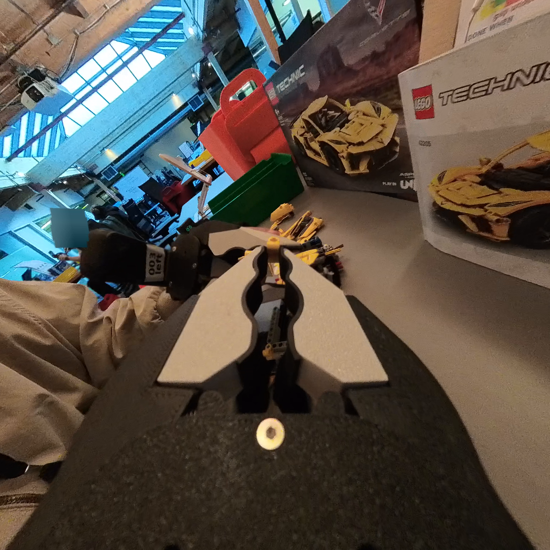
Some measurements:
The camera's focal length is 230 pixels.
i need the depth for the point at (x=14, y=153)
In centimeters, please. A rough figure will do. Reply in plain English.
468 centimetres from the camera.

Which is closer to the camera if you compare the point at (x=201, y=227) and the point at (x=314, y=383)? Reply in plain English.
That would be the point at (x=314, y=383).

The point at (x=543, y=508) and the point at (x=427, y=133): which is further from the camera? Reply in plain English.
The point at (x=427, y=133), it's more distant.

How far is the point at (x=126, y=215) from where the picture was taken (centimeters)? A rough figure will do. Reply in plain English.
377 centimetres.

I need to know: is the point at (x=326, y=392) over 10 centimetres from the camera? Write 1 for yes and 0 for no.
0

